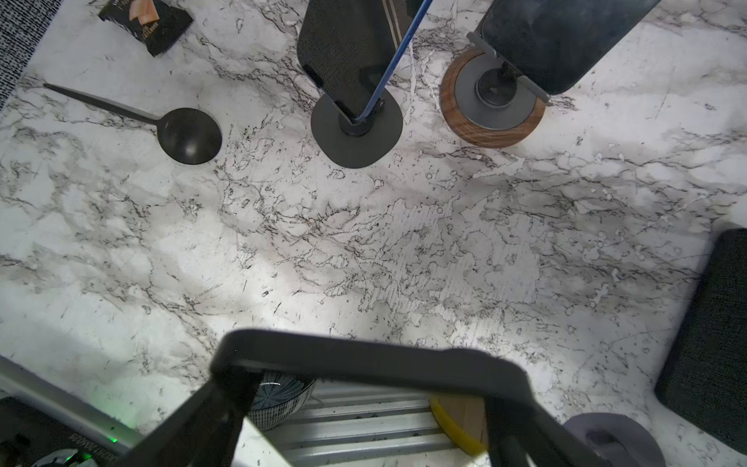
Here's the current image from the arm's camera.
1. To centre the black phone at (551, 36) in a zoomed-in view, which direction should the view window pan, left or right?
Right
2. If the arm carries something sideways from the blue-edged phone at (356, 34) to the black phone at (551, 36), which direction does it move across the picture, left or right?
Right
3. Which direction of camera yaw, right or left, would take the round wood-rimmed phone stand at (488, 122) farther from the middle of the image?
Left
